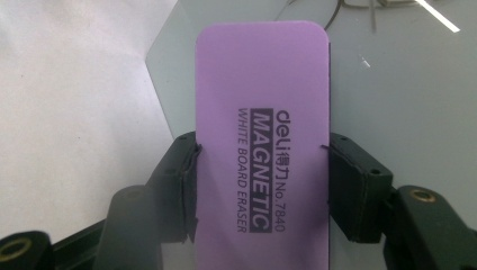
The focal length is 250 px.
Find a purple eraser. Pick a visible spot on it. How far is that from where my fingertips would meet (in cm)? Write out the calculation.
Where the fingertips would meet: at (257, 149), depth ≈ 11.2 cm
Purple eraser: at (262, 60), depth ≈ 8.7 cm
Ahead = object depth − fingertip depth = 8.7 − 11.2 = -2.5 cm
Right of the fingertips ≈ 0.0 cm
Down from the fingertips ≈ -3.3 cm
Total distance = √(ahead² + right² + down²) = √((-2.5)² + 0.0² + (-3.3)²) = 4.1 cm
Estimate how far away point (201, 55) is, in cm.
9.0
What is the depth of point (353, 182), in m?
0.073
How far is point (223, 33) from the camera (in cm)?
8.9
